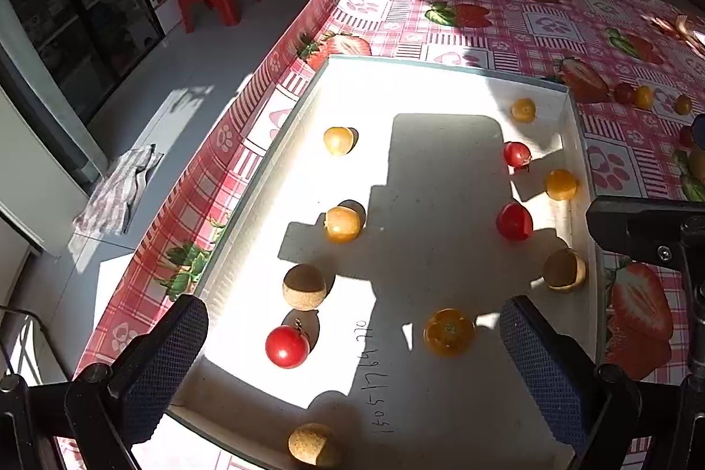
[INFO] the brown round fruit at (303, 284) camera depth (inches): 7.2
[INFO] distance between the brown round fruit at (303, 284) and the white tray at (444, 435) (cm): 10.8
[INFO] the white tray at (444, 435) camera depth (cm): 14.3
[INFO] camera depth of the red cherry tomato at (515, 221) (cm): 19.2
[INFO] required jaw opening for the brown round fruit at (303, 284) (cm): 2.3
